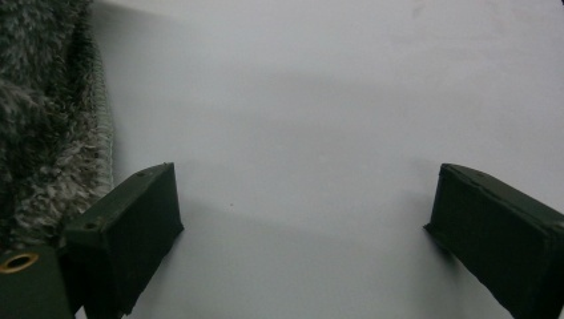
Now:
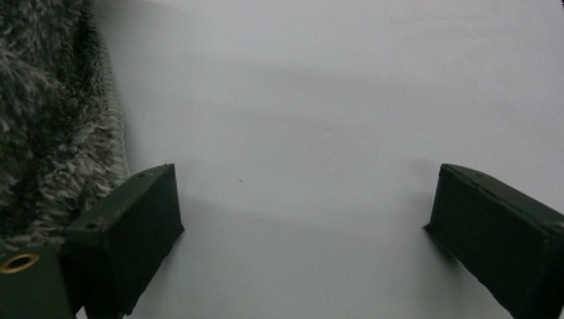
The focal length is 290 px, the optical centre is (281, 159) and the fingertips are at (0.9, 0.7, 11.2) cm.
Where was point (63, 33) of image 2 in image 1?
[54, 47]
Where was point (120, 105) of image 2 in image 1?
[111, 121]
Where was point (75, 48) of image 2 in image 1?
[67, 61]
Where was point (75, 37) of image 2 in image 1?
[68, 50]
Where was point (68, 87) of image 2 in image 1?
[58, 101]
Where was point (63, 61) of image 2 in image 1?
[53, 75]
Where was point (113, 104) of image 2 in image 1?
[103, 120]
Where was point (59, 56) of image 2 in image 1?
[50, 70]
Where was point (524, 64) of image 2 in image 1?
[529, 86]
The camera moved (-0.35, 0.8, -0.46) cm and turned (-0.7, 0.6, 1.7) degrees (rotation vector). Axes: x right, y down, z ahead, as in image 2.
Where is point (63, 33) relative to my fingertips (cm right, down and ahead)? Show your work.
Same point in image 1: (54, 47)
Lens distortion: small
With the camera's turn undone = (54, 47) rotated by (0.7, -0.6, -1.7) degrees = (45, 49)
Shift in x = 45 - 63 = -18 px
Pixels from centre = 45 - 281 = -236 px
Depth = (focal length * move right - pixels from centre * move ahead) / shift = (290 * (-0.35) - (-236) * (-0.46)) / (-18) = (-101.5 - 108.56) / (-18) = -210.06 / (-18) = 11.7 cm
Right of the camera = (x - centre x) * depth / focal length = (63 - 281) * 11.7 / 290 = -8.8 cm
Down from the camera = (y - centre y) * depth / focal length = (33 - 159) * 11.7 / 290 = -5.1 cm
Offset = (right, down, depth) - fingertips = (-8.8, -5.1, 11.7) - (0.9, 0.7, 11.2) = (-9.7, -5.8, 0.5) cm
Between the fingers? no
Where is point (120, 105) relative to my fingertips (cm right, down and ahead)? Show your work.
Same point in image 1: (111, 121)
Lens distortion: small
With the camera's turn undone = (111, 121) rotated by (0.7, -0.6, -1.7) degrees = (106, 122)
Shift in y = 122 - 105 = 17 px
Pixels from centre = 122 - 159 = -37 px
Depth = (focal length * move down - pixels from centre * move ahead) / shift = (290 * 0.8 - (-37) * (-0.46)) / 17 = (232 - 17.02) / 17 = 214.98 / 17 = 12.6 cm
Right of the camera = (x - centre x) * depth / focal length = (120 - 281) * 12.6 / 290 = -7.0 cm
Down from the camera = (y - centre y) * depth / focal length = (105 - 159) * 12.6 / 290 = -2.3 cm
Offset = (right, down, depth) - fingertips = (-7.0, -2.3, 12.6) - (0.9, 0.7, 11.2) = (-7.9, -3.0, 1.4) cm
Between the fingers? no
